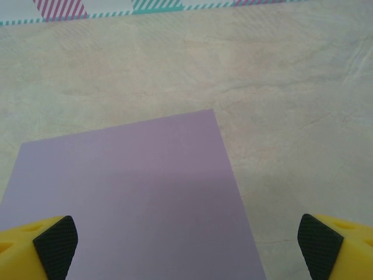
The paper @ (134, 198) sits 10.0 centimeters from the gripper's fingertips.
